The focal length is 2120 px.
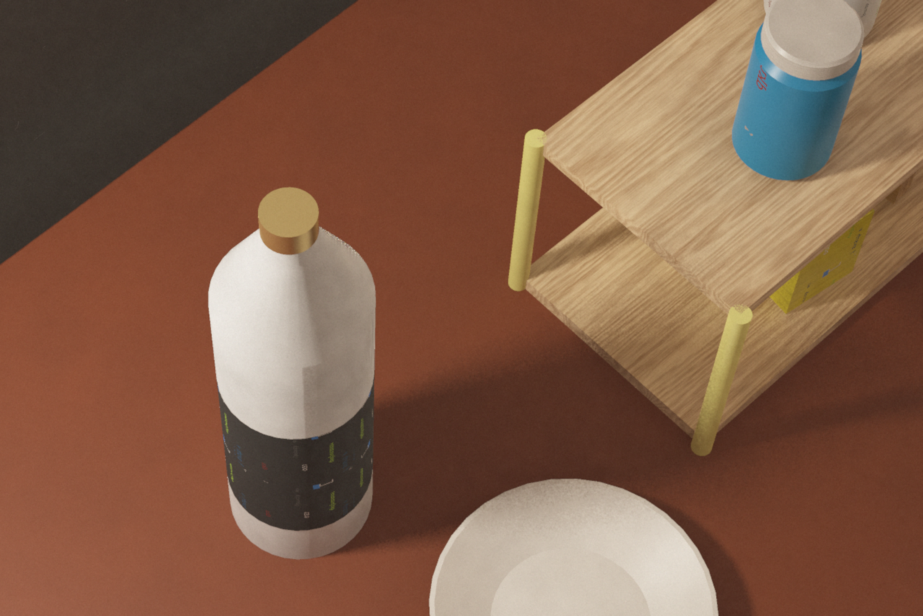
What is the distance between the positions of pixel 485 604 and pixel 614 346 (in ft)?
0.652

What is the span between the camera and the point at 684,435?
1.349 metres

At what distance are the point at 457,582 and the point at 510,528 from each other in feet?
0.163

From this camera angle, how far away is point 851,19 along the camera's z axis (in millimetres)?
1181

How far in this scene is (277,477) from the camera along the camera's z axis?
1.201m

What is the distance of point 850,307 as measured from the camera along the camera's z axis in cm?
139.3

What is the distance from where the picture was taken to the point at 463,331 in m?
1.382

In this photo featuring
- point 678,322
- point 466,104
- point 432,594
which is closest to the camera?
point 432,594

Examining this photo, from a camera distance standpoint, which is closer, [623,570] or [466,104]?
[623,570]

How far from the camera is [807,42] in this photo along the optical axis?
117.1cm

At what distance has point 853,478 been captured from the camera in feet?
4.389

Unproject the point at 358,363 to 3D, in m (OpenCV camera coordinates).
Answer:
(-0.055, 0.030, 1.127)

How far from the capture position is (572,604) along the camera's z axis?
1280 millimetres

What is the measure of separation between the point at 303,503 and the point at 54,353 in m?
0.231

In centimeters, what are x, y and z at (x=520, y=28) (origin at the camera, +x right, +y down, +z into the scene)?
(4.2, -20.0, 151.7)

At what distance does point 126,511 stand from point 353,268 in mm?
290

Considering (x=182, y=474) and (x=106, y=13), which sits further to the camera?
(x=106, y=13)
